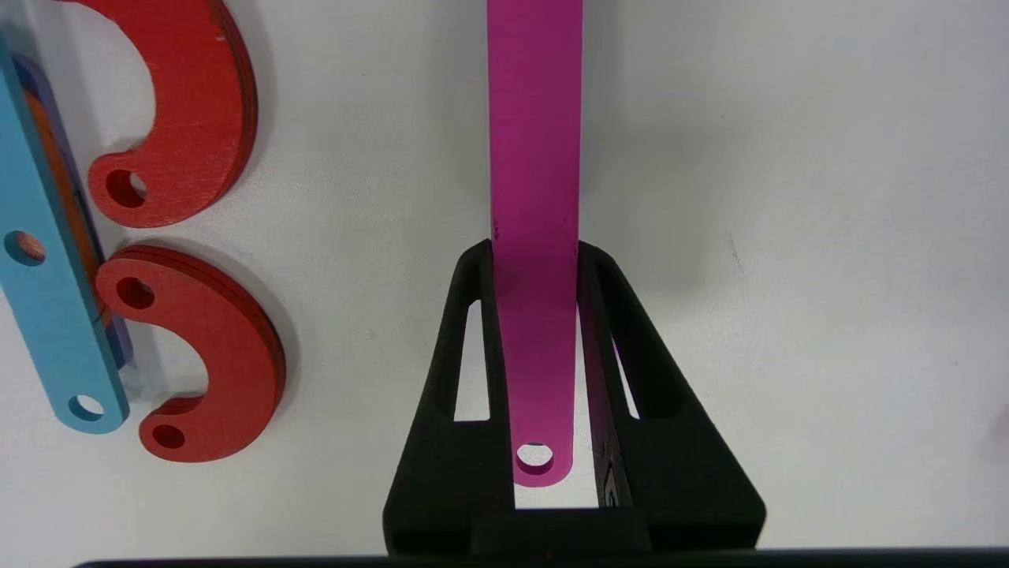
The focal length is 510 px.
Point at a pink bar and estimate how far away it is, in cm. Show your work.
Pixel: (535, 142)
Endpoints: (492, 244), (578, 244)
Size in the image = 578 - 492 = 86 px
True size ≈ 1.9 cm
Depth = focal length * true size / size in the image = 510 * 1.9 / 86 = 11.3 cm
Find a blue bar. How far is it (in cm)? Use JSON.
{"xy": [47, 300], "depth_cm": 13.3}
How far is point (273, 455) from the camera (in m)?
0.170
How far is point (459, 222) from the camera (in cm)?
13.5
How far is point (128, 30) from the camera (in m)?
0.109
